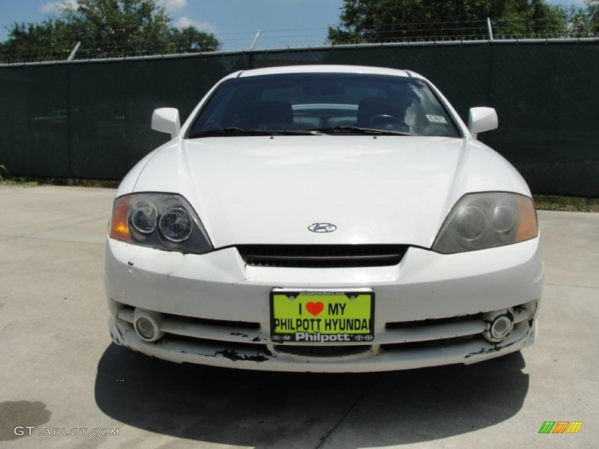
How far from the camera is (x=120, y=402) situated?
2475 millimetres

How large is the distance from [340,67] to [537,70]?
13.5 feet

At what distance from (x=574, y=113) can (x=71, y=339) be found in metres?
6.05

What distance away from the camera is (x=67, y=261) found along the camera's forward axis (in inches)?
184

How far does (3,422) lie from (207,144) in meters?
1.49

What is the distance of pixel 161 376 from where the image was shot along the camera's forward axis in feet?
8.90

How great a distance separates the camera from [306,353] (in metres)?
2.12

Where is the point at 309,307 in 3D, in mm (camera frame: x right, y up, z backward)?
(32, -281, -2004)

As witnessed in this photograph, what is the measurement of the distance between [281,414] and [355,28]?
35.8 meters

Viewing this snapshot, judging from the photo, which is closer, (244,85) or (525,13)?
(244,85)

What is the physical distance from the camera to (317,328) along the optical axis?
203 cm

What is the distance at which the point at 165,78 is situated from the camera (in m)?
8.49

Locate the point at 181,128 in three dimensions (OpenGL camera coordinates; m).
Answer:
(-0.74, 0.60, -3.70)

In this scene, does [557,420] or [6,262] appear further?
[6,262]

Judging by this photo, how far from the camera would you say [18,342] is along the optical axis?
10.2 feet

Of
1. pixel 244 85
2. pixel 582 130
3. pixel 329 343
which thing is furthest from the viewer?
pixel 582 130

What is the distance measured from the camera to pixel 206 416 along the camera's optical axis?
7.72 feet

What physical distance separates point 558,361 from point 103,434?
2076 millimetres

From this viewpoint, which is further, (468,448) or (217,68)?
(217,68)

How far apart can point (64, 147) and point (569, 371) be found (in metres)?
8.26

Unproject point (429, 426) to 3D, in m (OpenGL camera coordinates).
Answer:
(0.49, -0.76, -2.25)

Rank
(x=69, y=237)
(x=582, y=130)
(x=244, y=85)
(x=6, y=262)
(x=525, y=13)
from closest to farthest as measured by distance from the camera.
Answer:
1. (x=244, y=85)
2. (x=6, y=262)
3. (x=69, y=237)
4. (x=582, y=130)
5. (x=525, y=13)

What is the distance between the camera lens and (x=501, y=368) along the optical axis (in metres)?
2.76
